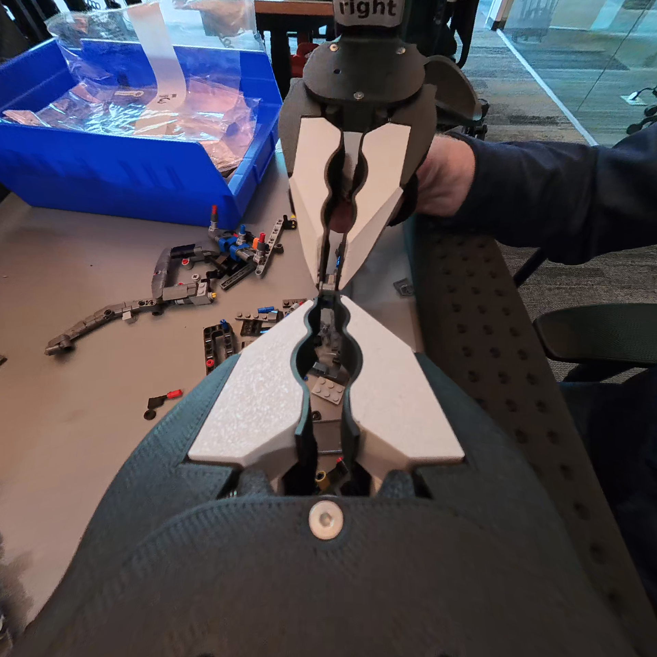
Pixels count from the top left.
- How much distance separates the camera from the grey curved lego assembly at (x=142, y=306), in cm?
- 25.3 cm.
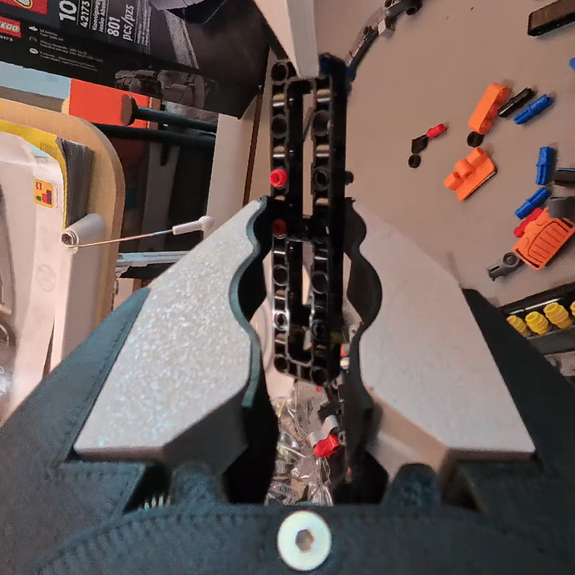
- How much distance separates the camera from the blue pin at (x=329, y=60), in cm?
- 11.5 cm.
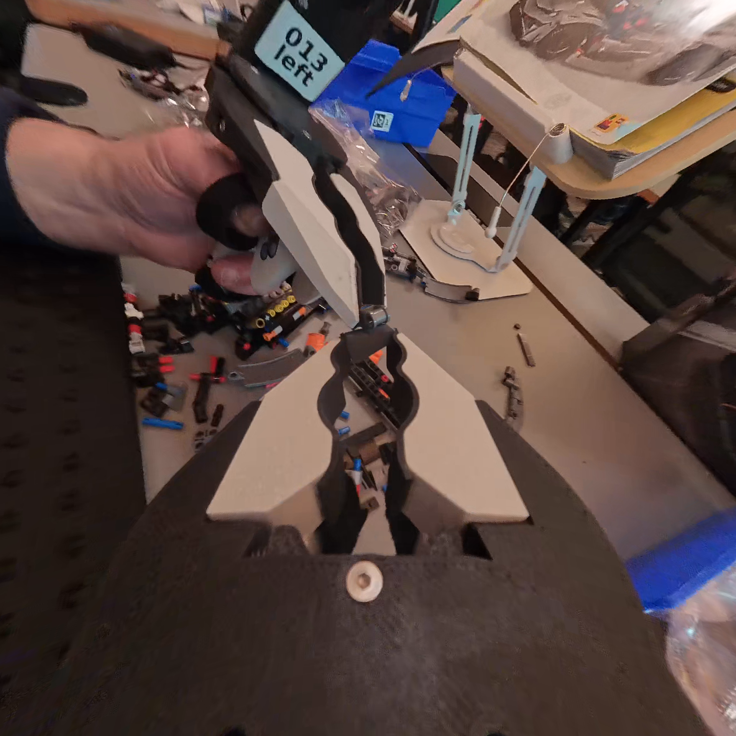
- How much distance separates the camera from the booklet stand at (x=470, y=243), in cm?
- 46.5 cm.
